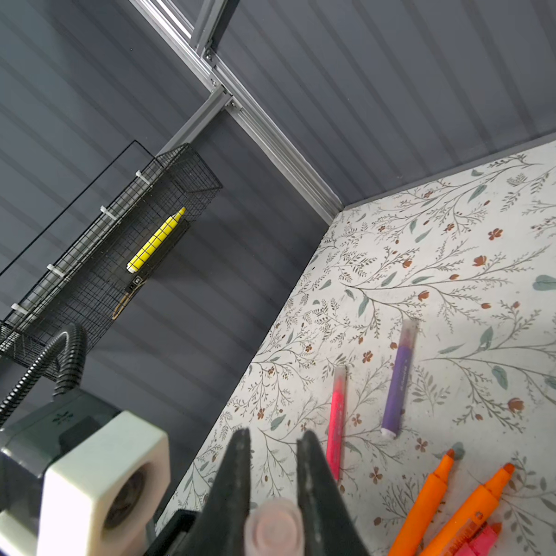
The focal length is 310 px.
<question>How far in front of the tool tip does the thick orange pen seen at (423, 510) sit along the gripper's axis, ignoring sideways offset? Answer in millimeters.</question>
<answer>83</answer>
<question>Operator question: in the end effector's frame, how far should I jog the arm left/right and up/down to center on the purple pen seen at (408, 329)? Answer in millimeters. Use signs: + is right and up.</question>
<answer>+155, -137</answer>
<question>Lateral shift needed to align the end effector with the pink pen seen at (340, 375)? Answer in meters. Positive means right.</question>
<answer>+0.080</answer>
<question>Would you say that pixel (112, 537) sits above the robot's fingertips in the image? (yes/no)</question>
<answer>no</answer>
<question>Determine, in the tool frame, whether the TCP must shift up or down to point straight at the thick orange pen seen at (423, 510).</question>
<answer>down</answer>
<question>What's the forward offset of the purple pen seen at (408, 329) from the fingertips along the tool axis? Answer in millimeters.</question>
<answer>249</answer>
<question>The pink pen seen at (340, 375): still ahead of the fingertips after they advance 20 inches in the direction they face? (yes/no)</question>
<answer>no</answer>
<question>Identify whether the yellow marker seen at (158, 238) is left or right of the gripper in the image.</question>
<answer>left</answer>
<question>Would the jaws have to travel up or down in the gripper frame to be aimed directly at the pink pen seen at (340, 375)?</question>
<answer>down</answer>
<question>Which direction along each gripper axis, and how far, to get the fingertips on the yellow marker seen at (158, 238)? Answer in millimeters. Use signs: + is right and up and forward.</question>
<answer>-186, -79, +380</answer>
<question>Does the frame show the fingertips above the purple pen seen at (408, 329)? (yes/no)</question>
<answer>no</answer>
